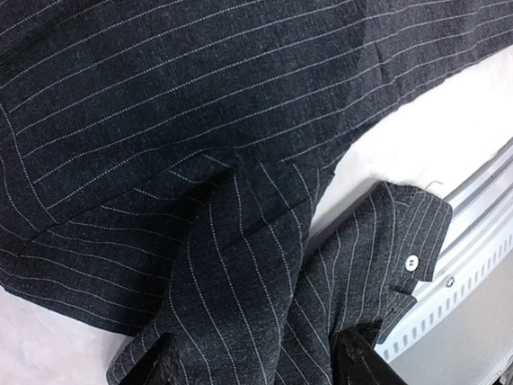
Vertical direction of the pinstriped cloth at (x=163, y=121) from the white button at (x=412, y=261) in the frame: up
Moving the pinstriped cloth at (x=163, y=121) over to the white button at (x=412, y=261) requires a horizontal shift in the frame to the right.
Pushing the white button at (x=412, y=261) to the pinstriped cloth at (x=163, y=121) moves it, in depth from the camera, closer
